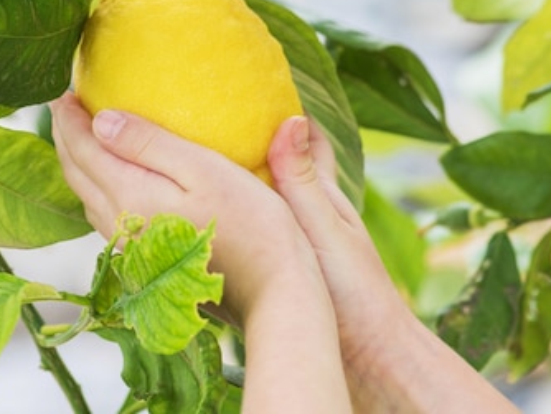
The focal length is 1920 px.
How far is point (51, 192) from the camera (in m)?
0.697
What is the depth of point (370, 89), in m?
0.859
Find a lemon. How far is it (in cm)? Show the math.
Pixel: (187, 61)
Opposite edges: (98, 4), (281, 122)
Size in pixels = √((281 − 98)² + (122 − 4)²) = 218 px
Actual size ≈ 7.4 cm
Distance from the camera = focal length × actual size / size in pixels = 1920 × 7.4 / 218 = 65.2 cm
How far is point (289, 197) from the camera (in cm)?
67.2
